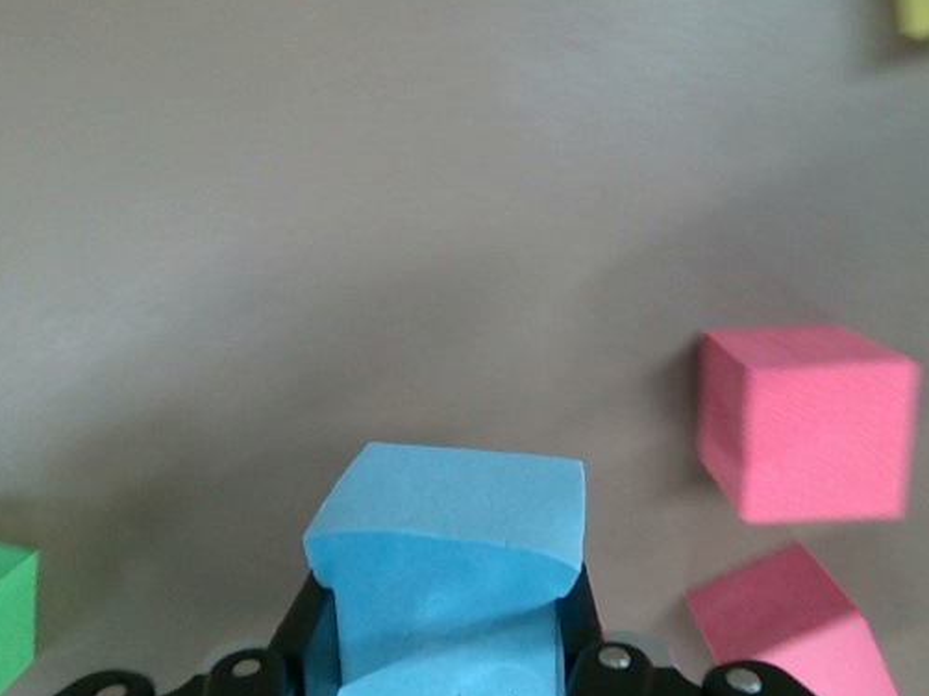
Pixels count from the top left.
How much distance separates the camera from the light blue block at (445,604), in millimetres? 136 millimetres
How wide is the red block at (807,424), for grasping purposes, in millimetres? 83 millimetres
If I drew a straight line from the red block at (807,424) to the light blue block at (445,604), how long would it be, in millimetres? 177 millimetres
